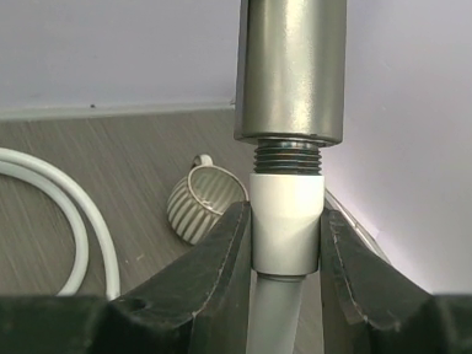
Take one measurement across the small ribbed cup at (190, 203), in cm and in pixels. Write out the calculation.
Real size ≈ 10.4 cm
Opposite edges: (169, 222), (229, 172)
Apparent size = √((229 − 169)² + (222 − 172)²) = 78 px
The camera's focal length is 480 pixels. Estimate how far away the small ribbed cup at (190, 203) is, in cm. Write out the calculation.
Depth = focal length × real size / apparent size = 480 × 10.4 / 78 = 64.0 cm
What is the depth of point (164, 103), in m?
0.84
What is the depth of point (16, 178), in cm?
56.6
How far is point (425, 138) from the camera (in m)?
0.76
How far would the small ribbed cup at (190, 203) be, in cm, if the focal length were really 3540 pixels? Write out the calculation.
Depth = focal length × real size / apparent size = 3540 × 10.4 / 78 = 472.0 cm
